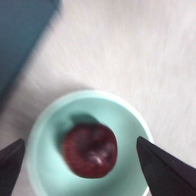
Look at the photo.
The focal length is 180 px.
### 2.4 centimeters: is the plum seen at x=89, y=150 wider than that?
yes

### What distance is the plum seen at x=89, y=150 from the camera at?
17.8 centimeters

